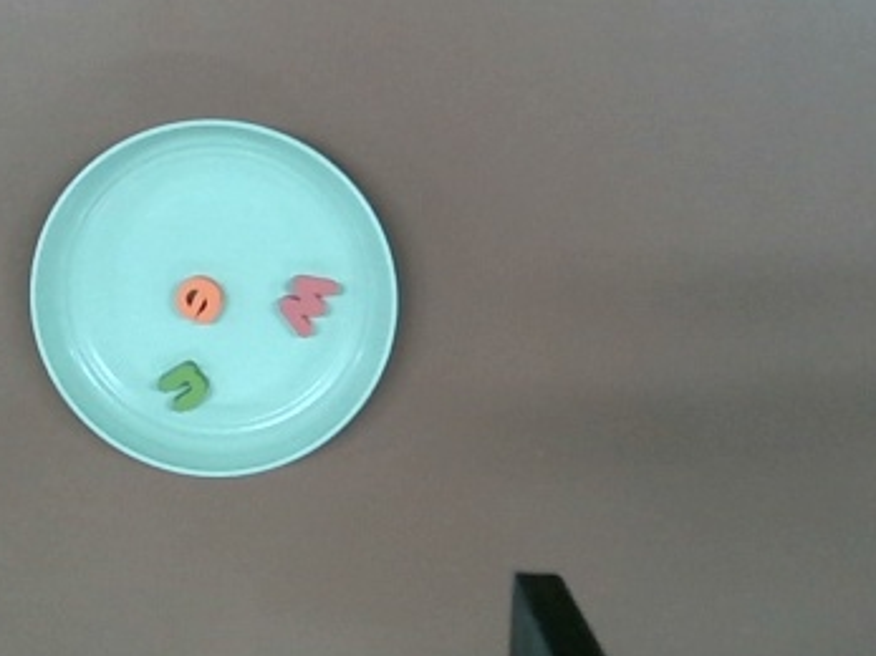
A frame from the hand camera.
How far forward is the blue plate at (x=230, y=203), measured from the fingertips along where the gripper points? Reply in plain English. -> 14.8 inches or so.
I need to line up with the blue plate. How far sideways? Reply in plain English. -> 0.8 inches left to line up with the blue plate.
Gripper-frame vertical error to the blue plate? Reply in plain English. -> Around 1.4 inches up, I think.
